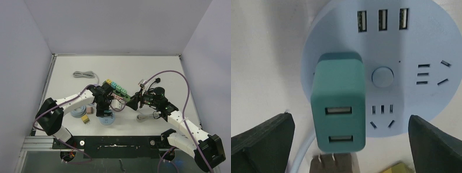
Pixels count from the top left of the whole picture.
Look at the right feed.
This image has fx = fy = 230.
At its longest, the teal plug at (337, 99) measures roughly 6 cm.
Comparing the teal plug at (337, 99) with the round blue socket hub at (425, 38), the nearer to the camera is the teal plug.
